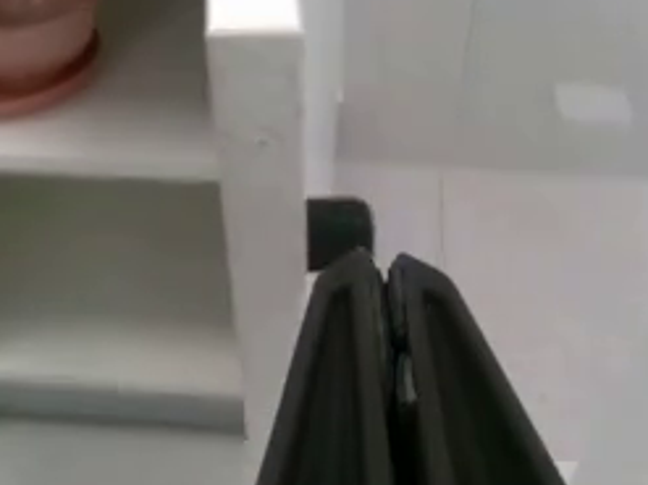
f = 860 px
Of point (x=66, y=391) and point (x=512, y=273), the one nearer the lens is point (x=66, y=391).
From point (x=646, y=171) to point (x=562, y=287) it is 299 millimeters.
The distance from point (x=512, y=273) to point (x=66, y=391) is 589 millimeters.
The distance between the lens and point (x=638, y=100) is 1264 millimeters.
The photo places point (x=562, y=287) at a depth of 1136 millimeters.
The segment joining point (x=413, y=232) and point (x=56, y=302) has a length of 497 millimeters.
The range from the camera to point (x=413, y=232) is 1207 millimeters.
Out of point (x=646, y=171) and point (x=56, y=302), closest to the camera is point (x=56, y=302).
